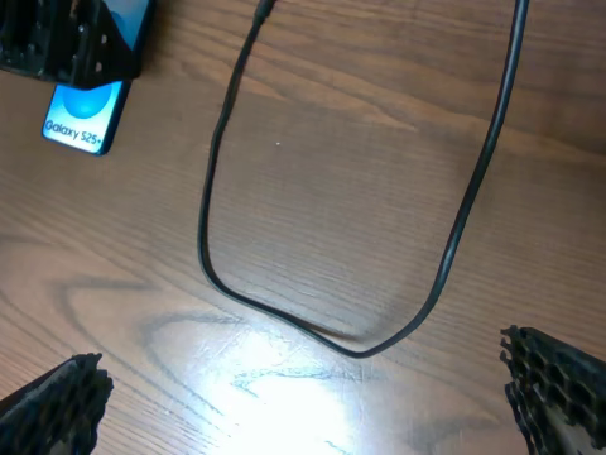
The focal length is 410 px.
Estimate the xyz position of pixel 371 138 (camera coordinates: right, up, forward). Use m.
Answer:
(0.051, 0.067, 0.309)

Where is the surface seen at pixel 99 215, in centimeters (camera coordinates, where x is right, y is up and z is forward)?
(-18.2, 1.1, 35.9)

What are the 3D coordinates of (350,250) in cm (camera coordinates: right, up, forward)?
(3.5, -1.7, 30.8)

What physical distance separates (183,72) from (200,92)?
2.5cm

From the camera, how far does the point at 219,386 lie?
0.325 m

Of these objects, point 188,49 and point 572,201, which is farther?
point 188,49

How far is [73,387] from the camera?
8.7cm

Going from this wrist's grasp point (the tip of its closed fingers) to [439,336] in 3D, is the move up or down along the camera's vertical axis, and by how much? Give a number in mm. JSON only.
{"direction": "down", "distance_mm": 42}

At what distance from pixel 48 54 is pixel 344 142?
0.703 ft

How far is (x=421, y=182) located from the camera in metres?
0.300

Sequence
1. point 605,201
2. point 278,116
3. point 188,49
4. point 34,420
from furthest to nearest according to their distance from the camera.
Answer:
point 188,49 → point 278,116 → point 605,201 → point 34,420

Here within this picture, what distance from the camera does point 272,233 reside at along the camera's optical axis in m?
0.322

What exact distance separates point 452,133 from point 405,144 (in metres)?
0.033

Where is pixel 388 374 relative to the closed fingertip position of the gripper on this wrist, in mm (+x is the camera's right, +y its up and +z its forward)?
(64, -71, 202)

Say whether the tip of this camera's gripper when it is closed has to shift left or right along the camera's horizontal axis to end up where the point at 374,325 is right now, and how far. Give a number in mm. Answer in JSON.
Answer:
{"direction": "right", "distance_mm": 55}

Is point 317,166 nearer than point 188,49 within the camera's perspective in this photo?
Yes

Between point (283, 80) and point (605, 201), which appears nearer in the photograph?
point (605, 201)

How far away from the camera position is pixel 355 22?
0.317 meters

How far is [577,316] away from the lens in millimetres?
273

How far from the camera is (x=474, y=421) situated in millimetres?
282

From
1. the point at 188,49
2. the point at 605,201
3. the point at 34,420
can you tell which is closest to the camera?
the point at 34,420

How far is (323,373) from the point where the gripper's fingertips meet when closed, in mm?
225

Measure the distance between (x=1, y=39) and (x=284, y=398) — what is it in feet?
1.038

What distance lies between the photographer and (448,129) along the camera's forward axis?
0.297 metres

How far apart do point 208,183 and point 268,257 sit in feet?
0.257

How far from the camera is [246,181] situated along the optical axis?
329 mm

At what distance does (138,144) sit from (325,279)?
20.1 cm
